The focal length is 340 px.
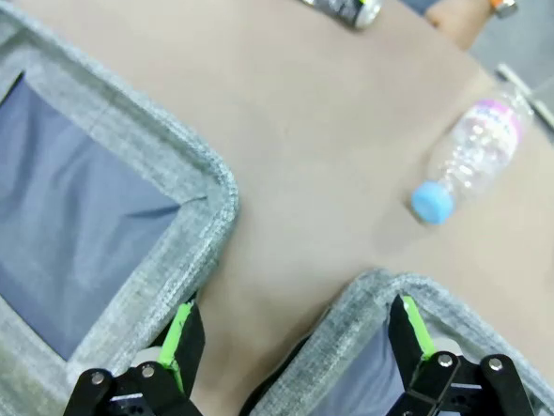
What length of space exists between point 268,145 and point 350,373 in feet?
0.606

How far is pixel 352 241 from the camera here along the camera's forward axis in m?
0.259

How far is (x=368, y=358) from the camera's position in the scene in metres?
0.239

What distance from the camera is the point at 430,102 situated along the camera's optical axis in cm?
28.9

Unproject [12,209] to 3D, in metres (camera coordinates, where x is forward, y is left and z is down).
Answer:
(0.225, 0.216, 0.000)

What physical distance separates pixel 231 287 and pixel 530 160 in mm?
328

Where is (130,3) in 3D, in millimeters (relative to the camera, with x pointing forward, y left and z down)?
(270, 138, -197)

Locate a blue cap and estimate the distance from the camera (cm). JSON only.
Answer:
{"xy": [432, 202], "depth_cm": 23.7}

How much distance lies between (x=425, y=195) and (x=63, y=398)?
31.6 centimetres

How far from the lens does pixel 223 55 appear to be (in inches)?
10.66

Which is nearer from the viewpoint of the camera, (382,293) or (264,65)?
(382,293)

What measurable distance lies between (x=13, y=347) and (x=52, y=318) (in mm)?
50

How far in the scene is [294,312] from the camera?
0.245 metres

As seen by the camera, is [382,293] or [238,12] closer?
[382,293]

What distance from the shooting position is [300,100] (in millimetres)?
272

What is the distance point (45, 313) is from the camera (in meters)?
0.216

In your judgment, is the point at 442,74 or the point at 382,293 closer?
the point at 382,293

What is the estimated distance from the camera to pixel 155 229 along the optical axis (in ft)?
0.775
